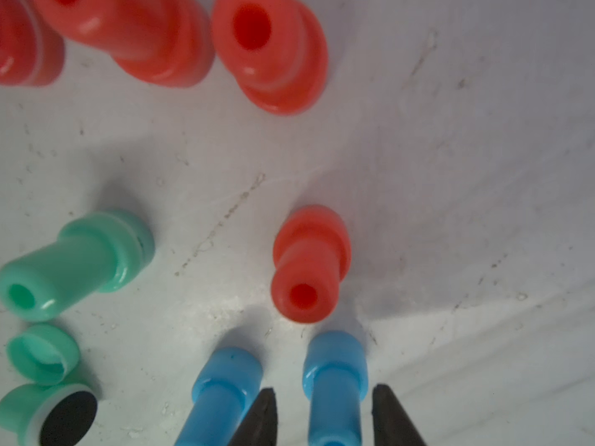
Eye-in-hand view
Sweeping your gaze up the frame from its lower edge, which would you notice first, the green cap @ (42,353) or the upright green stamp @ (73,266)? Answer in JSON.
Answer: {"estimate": "the green cap"}
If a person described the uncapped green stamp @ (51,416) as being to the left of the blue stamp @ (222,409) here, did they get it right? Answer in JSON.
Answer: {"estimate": "yes"}
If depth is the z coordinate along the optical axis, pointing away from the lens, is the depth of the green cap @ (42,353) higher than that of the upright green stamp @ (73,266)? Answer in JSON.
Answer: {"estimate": "yes"}
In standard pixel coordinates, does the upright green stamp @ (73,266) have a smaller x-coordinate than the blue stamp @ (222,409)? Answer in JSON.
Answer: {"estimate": "yes"}
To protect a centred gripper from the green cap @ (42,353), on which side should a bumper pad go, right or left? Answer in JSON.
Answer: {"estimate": "left"}
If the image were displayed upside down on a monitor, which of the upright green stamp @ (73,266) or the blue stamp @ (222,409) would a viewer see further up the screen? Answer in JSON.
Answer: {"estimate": "the blue stamp"}
